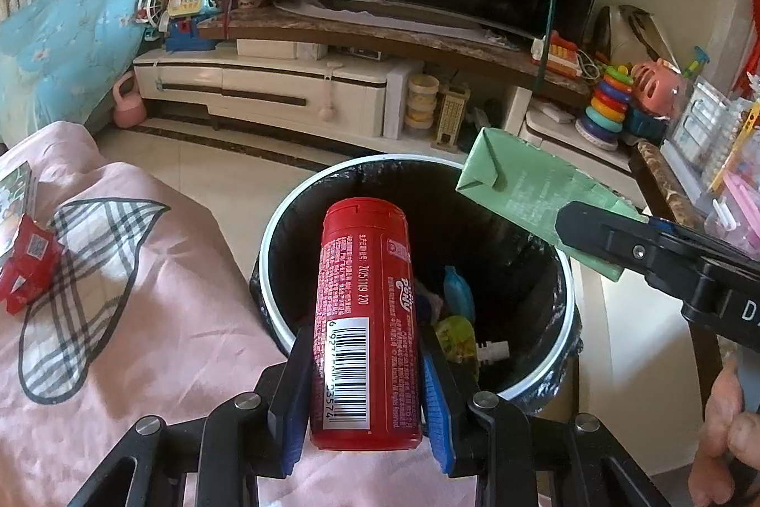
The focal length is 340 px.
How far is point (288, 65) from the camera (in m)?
0.92
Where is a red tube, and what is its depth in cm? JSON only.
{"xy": [366, 406], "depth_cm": 8.2}
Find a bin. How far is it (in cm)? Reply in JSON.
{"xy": [520, 281], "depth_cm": 24.3}
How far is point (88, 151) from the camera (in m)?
0.34
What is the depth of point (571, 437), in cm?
6.0
